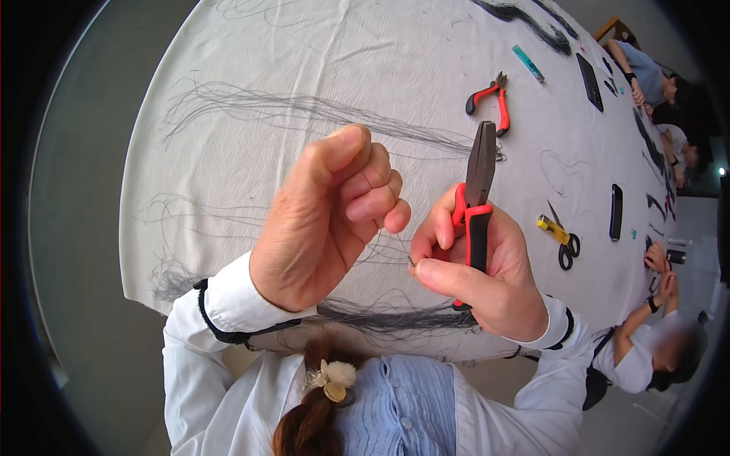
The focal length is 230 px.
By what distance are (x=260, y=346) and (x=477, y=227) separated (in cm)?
30.3

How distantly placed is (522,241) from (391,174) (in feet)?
0.294

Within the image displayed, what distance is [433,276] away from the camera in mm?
123

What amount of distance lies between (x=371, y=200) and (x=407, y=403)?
0.170 meters

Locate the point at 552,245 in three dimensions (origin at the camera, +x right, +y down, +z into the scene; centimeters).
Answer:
(28.9, 2.6, 31.5)

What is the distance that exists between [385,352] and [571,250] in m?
0.364

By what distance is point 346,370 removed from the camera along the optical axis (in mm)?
180

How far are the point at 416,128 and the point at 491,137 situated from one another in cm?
19.6

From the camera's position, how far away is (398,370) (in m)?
0.213

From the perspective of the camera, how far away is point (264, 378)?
0.183m

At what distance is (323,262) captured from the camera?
0.129 meters

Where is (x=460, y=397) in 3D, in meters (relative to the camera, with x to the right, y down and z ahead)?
(0.081, 0.169, 0.182)

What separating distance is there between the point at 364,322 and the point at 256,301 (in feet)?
0.581

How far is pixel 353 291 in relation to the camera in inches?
10.59

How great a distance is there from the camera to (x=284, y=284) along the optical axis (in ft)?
0.373

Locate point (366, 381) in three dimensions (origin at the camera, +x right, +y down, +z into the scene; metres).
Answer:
(-0.014, 0.152, 0.199)

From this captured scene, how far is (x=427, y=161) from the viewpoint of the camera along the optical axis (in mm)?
269

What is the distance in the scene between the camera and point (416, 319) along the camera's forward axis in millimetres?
282
